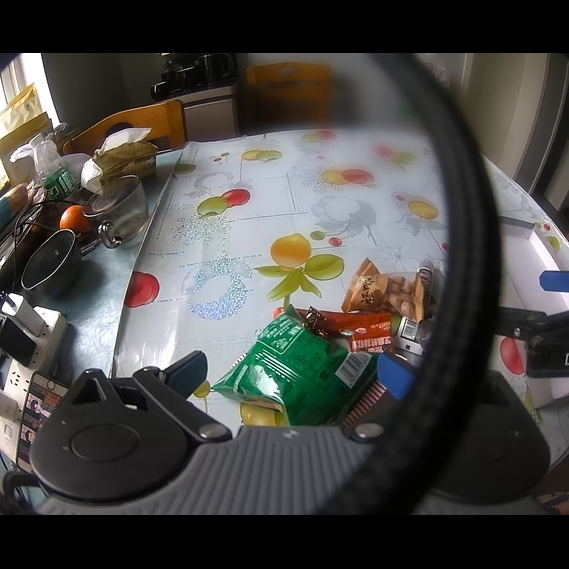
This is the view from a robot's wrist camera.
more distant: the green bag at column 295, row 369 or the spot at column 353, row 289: The spot at column 353, row 289
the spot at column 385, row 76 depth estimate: 1065 mm
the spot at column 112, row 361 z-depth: 246 mm
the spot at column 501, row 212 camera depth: 409 mm
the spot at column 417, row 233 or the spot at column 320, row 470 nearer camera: The spot at column 320, row 470
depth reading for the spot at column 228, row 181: 462 mm
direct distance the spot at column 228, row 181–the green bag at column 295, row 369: 406 mm
